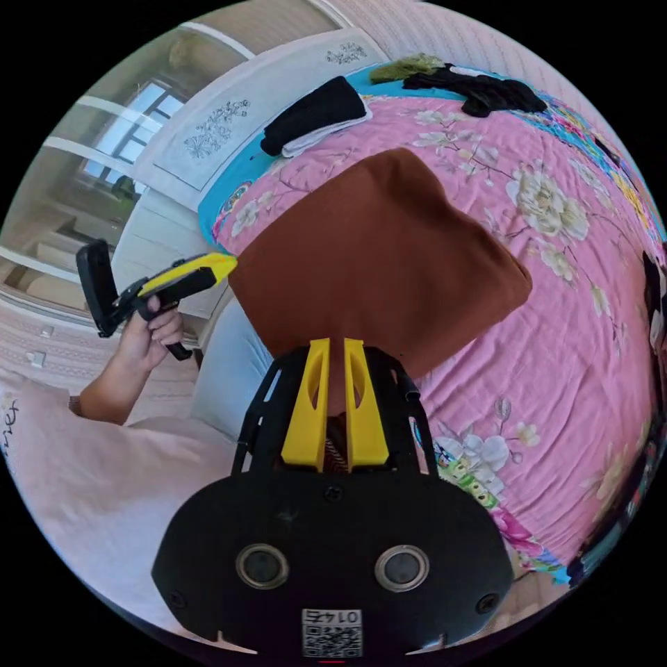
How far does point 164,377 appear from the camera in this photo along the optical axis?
92.7cm

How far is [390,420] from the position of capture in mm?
70

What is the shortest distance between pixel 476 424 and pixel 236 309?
443 mm

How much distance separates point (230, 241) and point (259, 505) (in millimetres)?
581

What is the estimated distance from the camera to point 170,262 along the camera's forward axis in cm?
87.3

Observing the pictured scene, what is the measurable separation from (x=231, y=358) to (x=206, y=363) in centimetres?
7.0

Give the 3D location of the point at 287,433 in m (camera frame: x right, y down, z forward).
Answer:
(-0.018, 0.034, 0.066)

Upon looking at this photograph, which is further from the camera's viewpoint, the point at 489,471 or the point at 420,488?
the point at 489,471

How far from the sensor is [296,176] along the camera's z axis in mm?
364

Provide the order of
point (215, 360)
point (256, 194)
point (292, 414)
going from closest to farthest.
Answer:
point (292, 414) → point (215, 360) → point (256, 194)

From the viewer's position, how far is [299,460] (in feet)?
0.190

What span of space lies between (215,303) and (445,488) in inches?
63.48

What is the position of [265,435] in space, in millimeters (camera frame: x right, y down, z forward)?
(-26, 35, 64)

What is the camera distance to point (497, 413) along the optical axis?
158mm

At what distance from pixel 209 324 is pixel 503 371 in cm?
168.8

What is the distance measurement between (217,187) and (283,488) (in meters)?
1.086

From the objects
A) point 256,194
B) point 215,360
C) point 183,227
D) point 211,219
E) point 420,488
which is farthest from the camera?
point 183,227

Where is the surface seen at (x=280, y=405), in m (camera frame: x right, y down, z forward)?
(-0.023, 0.026, 0.076)

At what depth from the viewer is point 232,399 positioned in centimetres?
31.2

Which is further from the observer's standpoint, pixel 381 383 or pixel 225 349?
pixel 225 349

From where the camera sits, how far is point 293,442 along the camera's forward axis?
2.49 inches

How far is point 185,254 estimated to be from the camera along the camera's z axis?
3.024 ft

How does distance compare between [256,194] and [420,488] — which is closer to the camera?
[420,488]
